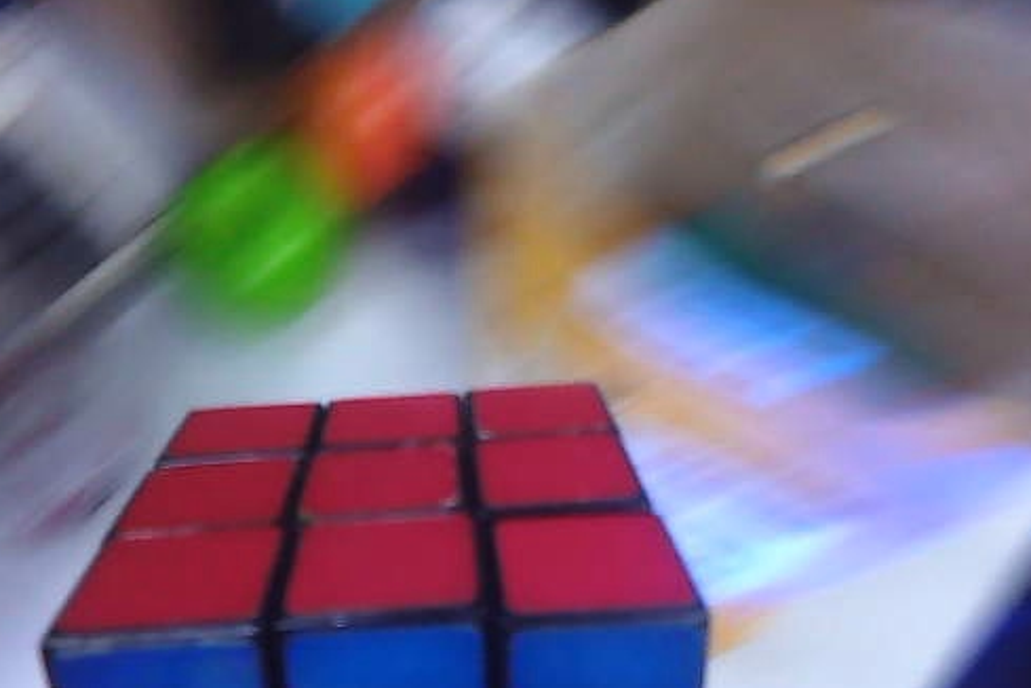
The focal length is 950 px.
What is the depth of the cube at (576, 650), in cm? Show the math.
Real size ≈ 1.7 cm
Opposite edges: (506, 654), (702, 644)
Size in the image = √((702 - 506)² + (654 - 644)²) = 196 px
Depth = focal length × real size / size in the image = 950 × 1.7 / 196 = 8.2 cm
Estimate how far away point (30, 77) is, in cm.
52.8
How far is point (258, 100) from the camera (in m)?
0.492
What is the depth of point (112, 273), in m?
0.462
